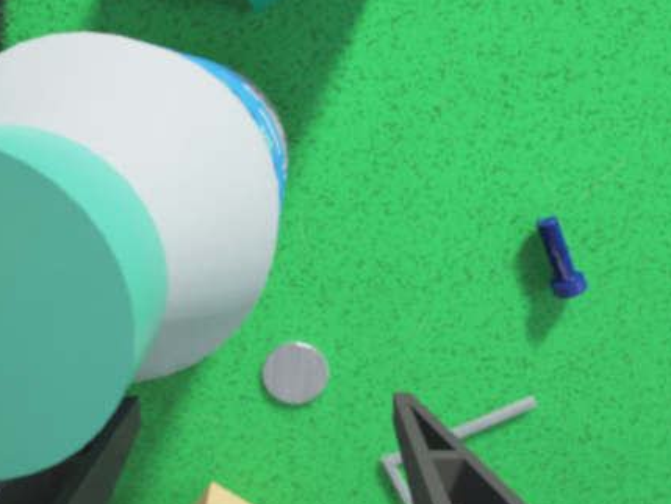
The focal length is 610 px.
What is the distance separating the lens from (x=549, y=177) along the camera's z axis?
0.567 ft

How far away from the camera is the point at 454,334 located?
184mm

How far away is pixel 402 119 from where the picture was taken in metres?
0.166

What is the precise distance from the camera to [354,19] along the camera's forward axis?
0.159 metres

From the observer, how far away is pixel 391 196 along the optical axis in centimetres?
17.1

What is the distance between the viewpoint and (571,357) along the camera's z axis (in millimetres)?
188

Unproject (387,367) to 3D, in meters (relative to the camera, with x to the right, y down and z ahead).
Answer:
(0.015, 0.035, 0.185)

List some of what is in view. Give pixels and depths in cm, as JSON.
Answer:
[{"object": "bolt", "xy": [560, 260], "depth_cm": 17.2}, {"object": "coin", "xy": [294, 371], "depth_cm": 18.2}, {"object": "bottle", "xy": [33, 252], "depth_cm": 4.6}, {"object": "hex key", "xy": [462, 431], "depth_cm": 18.9}]

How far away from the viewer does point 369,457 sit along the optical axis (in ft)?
0.634

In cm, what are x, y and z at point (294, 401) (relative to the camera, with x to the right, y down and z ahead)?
(-1.3, 4.6, 18.4)

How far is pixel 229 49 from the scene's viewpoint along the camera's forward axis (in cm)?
15.9

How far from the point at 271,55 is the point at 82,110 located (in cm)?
10.4
